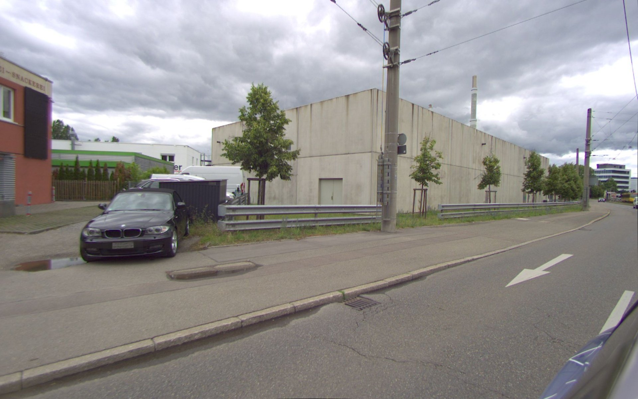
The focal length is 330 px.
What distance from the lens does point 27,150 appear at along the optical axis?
17.2 meters

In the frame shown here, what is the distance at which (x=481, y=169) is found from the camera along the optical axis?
31876 millimetres

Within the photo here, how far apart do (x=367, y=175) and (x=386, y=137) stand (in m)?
8.06

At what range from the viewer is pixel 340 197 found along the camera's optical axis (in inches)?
860

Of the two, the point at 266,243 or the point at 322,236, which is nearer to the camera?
the point at 266,243

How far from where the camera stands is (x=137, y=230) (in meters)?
6.51

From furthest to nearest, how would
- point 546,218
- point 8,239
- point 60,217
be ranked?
point 546,218 > point 60,217 > point 8,239

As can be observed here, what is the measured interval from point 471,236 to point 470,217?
649 centimetres

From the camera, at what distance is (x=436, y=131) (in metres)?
25.1

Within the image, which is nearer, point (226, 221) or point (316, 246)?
point (316, 246)

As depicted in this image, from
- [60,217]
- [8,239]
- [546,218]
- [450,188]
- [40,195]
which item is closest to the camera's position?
[8,239]

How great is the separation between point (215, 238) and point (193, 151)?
47763 mm

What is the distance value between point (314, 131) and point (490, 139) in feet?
67.4

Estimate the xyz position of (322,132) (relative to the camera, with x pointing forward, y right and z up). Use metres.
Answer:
(22.65, 0.55, 4.14)

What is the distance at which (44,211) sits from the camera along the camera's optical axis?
46.4 ft

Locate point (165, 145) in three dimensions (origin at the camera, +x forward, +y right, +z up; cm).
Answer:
(4777, -2159, 706)

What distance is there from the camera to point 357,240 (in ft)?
31.9

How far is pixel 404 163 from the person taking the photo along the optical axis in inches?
870

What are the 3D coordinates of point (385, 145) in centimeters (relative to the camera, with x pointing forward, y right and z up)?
(1205, 260, 175)

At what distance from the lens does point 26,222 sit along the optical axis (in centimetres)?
1062

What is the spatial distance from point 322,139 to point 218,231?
1441 cm

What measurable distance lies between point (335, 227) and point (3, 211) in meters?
12.3

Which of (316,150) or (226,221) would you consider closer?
(226,221)
